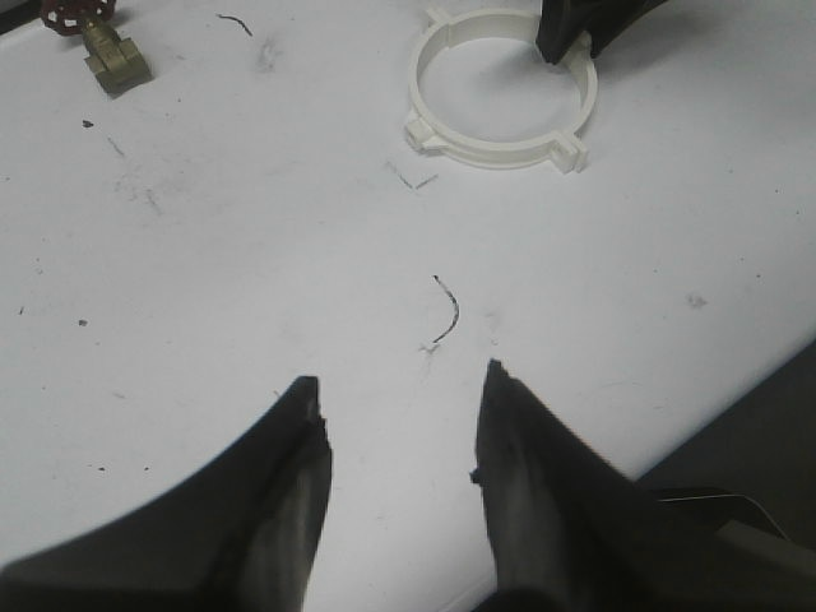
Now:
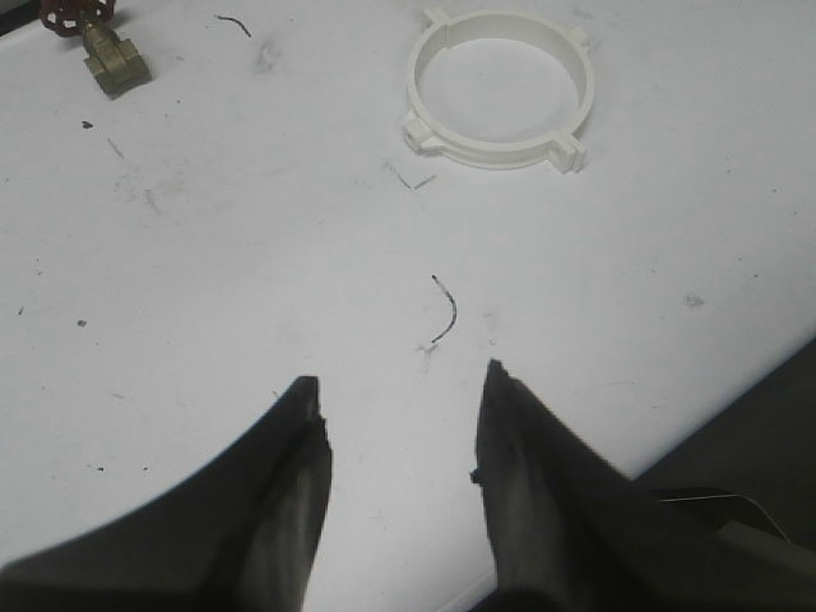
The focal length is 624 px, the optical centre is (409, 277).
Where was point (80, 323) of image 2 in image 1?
[81, 322]
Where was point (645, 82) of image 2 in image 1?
[647, 82]
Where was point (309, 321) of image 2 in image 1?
[310, 321]
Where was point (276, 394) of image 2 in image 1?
[276, 394]
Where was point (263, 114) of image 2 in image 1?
[264, 113]
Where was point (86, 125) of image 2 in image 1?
[86, 124]
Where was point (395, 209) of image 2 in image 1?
[397, 209]
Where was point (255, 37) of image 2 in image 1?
[256, 36]
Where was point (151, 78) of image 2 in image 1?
[151, 77]
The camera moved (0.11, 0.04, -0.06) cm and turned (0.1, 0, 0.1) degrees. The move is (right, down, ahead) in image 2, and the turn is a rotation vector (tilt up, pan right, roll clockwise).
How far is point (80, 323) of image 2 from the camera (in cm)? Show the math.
Same point in image 1: (81, 322)
Lens distortion: small
With the camera's turn undone = (81, 322) rotated by (-0.1, 0, -0.1) degrees = (81, 324)
Parallax in x = 81 − 80 = 1 px, too small to triangulate
Depth ≈ 36.4 cm
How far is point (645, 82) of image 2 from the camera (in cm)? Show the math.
Same point in image 1: (647, 82)
Lens distortion: small
With the camera's turn undone = (647, 82) rotated by (-0.1, 0, -0.1) degrees = (647, 83)
Parallax in x = 647 − 645 = 2 px, too small to triangulate
Depth ≈ 42.6 cm
